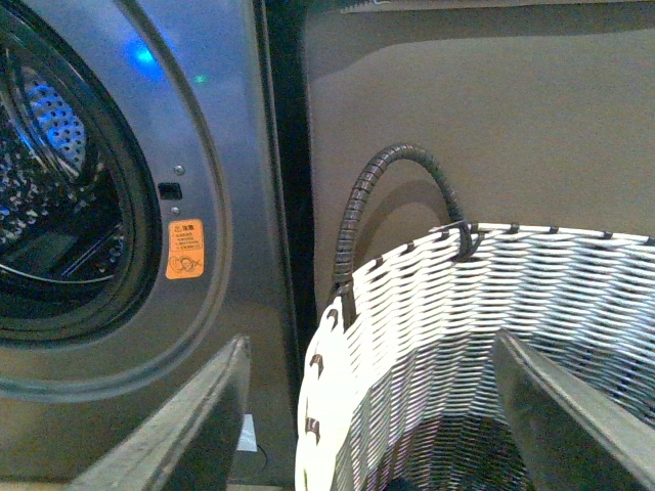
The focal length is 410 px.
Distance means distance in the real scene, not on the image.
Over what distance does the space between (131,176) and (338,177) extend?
0.173 metres

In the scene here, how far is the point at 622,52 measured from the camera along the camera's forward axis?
281 mm

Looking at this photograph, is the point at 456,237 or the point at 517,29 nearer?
the point at 517,29

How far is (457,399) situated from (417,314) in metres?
0.160

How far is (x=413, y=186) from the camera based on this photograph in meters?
0.347

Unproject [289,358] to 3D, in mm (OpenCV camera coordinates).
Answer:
(-40, 112, 422)

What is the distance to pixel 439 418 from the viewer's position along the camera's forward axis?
18.49 inches

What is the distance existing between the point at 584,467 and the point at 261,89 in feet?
0.937

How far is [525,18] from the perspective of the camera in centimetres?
27.8

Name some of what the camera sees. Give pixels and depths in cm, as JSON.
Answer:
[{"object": "woven basket", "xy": [490, 298], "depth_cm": 38.0}, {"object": "dark handle", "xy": [357, 201], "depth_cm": 25.9}]

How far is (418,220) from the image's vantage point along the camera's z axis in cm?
36.0

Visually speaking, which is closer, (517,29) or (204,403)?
(204,403)

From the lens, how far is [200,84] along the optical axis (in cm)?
29.0

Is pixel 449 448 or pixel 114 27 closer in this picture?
pixel 114 27

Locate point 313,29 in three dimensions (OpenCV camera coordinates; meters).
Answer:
(-0.010, -0.161, 0.295)

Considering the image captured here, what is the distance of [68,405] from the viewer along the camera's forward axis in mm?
485

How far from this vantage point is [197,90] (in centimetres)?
29.3

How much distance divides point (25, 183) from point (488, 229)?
81.1cm
